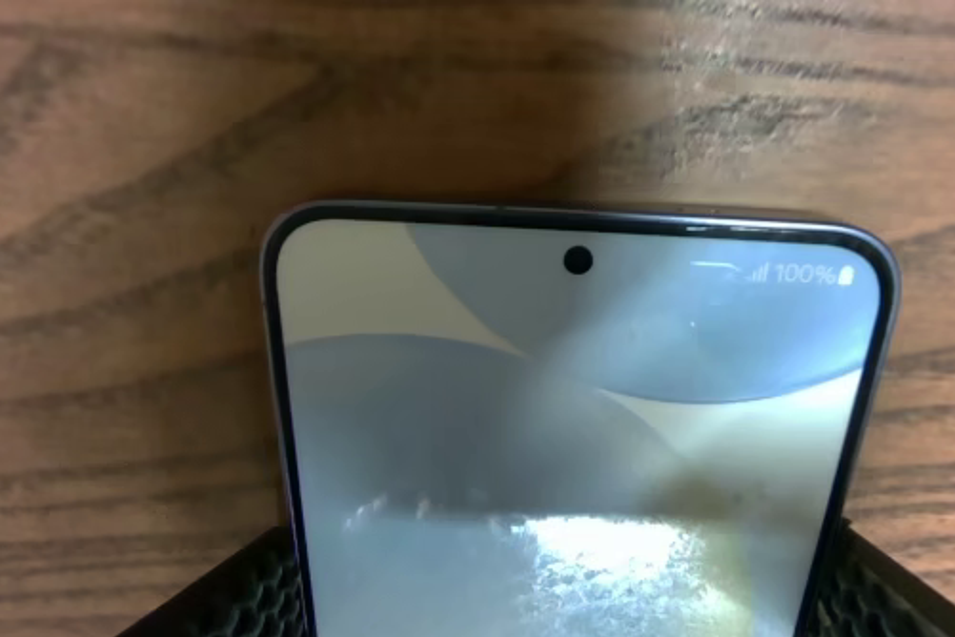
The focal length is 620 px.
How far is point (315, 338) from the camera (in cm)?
7.4
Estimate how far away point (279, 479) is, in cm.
9.3
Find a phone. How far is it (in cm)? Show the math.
Location: (578, 378)
Opposite edges: (283, 444), (858, 444)
Size in pixels = 858 - 283 = 575 px
Real size ~ 7.4 cm
Distance from the camera = focal length * real size / size in pixels = 620 * 7.4 / 575 = 8.0 cm
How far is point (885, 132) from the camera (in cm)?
7.3
